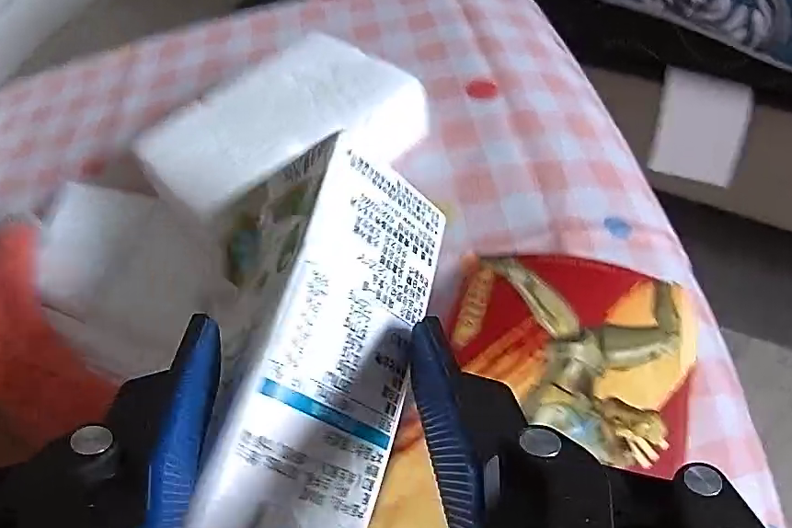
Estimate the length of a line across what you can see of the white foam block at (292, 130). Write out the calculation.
Actual span ~ 10.2 cm
Edges: (171, 202), (399, 69)
Span in the image = sqrt((399 - 171)**2 + (202 - 69)**2) = 264 px
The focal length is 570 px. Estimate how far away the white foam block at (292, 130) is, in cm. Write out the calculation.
Depth = focal length * actual span / span in the image = 570 * 10.2 / 264 = 22.0 cm
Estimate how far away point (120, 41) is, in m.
1.263
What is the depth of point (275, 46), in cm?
30.4
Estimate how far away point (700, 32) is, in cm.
34.3
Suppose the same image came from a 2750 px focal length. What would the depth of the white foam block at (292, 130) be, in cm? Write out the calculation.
Depth = focal length * actual span / span in the image = 2750 * 10.2 / 264 = 106.2 cm
